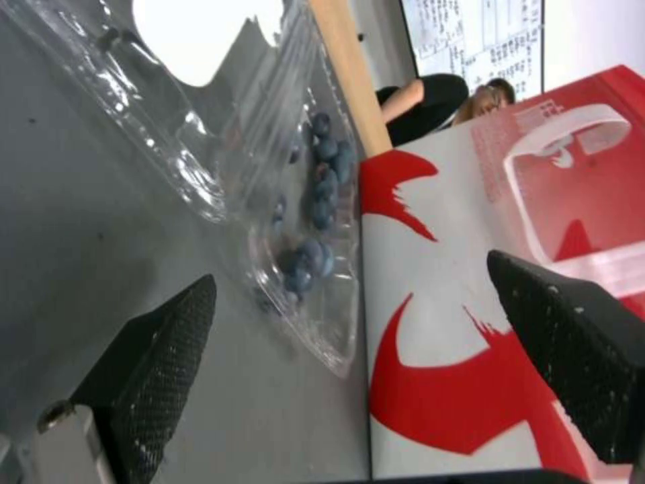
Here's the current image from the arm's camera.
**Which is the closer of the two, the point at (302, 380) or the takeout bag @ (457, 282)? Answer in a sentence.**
From the camera's viewpoint, the closer of the point at (302, 380) and the takeout bag @ (457, 282) is the point at (302, 380).

